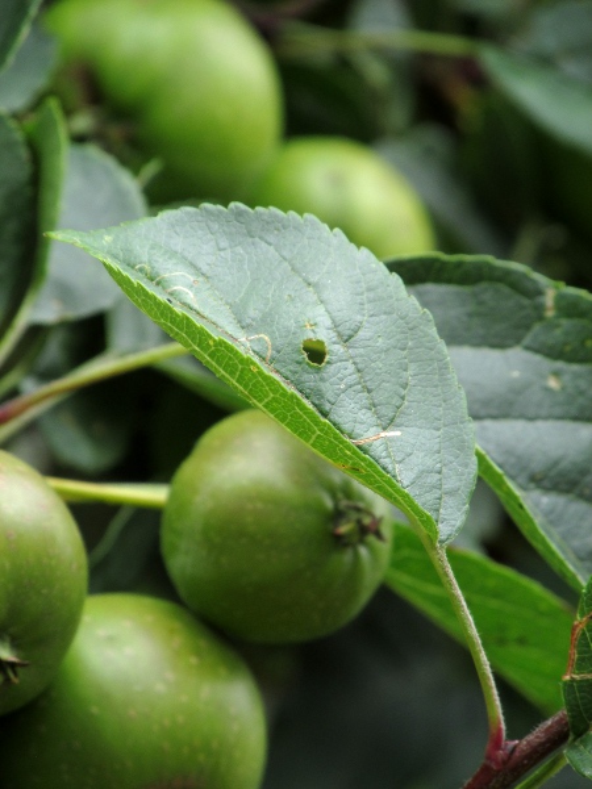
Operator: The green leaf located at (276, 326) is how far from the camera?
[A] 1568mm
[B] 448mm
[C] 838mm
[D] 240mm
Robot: [D] 240mm
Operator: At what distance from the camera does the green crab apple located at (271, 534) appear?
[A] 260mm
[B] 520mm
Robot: [A] 260mm
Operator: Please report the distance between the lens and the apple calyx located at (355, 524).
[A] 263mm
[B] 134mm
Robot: [A] 263mm
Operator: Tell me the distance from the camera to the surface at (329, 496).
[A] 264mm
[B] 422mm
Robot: [A] 264mm
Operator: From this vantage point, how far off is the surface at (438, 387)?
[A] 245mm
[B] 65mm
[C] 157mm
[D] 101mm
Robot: [A] 245mm
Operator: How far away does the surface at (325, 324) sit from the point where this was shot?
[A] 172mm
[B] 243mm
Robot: [B] 243mm
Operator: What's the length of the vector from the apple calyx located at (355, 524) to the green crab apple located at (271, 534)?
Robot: 14mm
